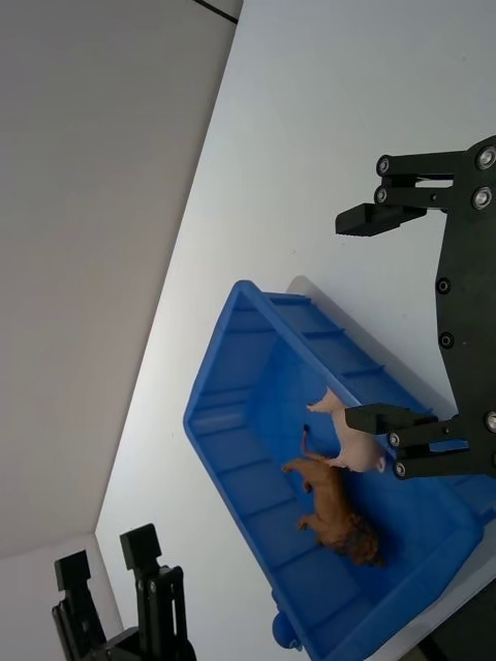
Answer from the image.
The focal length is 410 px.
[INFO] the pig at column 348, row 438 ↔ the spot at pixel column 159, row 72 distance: 40.3 centimeters
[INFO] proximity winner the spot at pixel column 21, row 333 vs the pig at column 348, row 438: The pig at column 348, row 438
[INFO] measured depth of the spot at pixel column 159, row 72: 41.8 centimeters
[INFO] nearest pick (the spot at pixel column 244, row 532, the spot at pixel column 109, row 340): The spot at pixel column 244, row 532
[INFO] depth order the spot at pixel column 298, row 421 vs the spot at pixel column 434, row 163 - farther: The spot at pixel column 298, row 421
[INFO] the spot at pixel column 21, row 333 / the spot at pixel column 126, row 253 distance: 16.8 centimeters
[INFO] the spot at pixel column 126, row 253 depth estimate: 53.2 centimeters
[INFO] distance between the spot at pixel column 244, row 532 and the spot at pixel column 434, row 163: 30.8 centimeters
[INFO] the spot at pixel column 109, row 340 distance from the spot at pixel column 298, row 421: 34.1 centimeters
